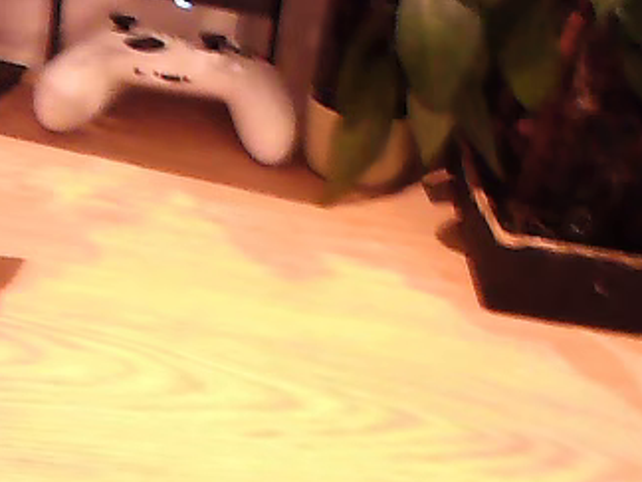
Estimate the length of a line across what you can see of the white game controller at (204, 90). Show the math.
Actual size ≈ 15.1 cm
Endpoints: (45, 66), (292, 104)
Size in the image = √((292 - 45)² + (104 - 66)²) = 250 px
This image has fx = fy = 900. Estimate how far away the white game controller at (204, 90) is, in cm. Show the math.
Depth = focal length × actual size / size in the image = 900 × 15.1 / 250 = 54.4 cm
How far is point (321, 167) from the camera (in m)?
0.54
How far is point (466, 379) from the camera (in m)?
0.40
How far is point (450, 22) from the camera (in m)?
0.40
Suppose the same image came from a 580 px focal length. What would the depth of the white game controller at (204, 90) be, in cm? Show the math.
Depth = focal length × actual size / size in the image = 580 × 15.1 / 250 = 35.0 cm
